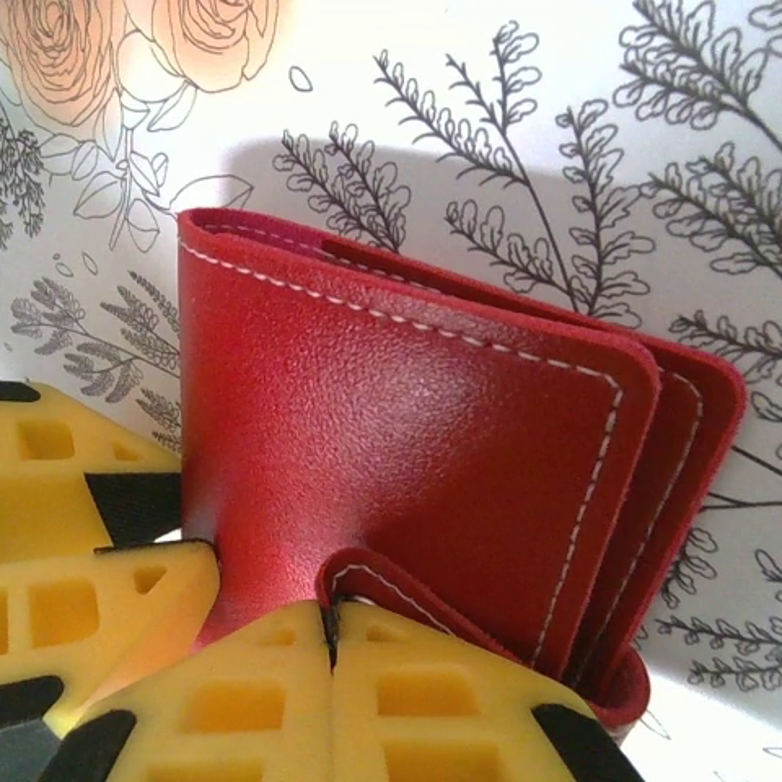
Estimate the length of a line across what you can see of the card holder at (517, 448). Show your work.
Physical span ~ 7.8 cm
Opposite edges: (184, 418), (697, 498)
Span in the image = sqrt((697 - 184)**2 + (498 - 418)**2) = 519 px
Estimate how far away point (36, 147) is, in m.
0.134
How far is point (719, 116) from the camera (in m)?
0.065
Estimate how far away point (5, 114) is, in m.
0.137
